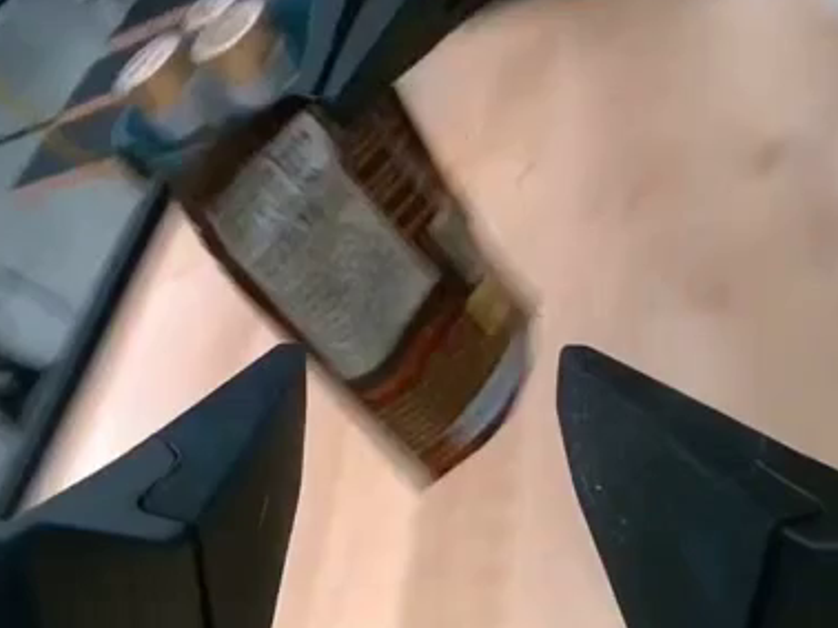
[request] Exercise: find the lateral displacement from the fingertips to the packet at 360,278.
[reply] 0.5 inches to the left
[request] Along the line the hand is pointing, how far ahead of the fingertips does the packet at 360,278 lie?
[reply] 3.3 inches
